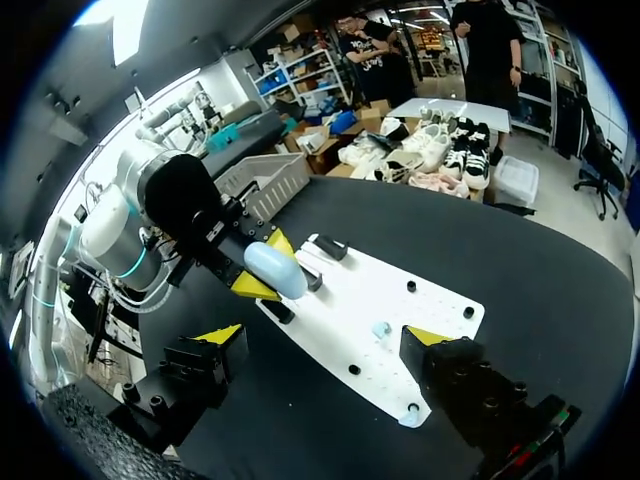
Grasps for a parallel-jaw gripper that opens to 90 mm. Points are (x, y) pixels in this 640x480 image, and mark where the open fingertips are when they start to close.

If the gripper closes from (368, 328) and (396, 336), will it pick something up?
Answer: Yes

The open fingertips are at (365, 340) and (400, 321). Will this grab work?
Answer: Yes

